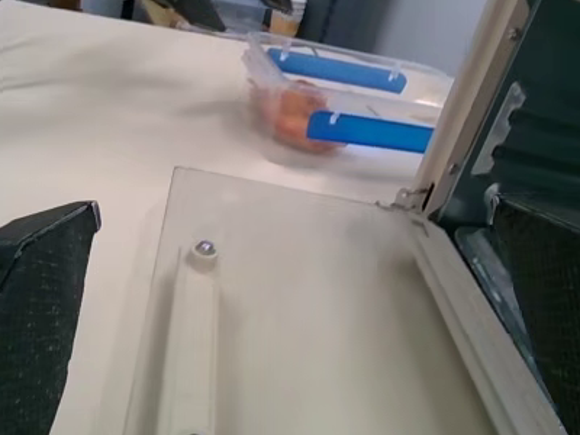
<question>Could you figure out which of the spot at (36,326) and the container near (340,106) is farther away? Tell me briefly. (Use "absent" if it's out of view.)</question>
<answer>The container near (340,106) is the farther one.</answer>
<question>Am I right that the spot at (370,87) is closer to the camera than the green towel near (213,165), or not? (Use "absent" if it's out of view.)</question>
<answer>absent</answer>
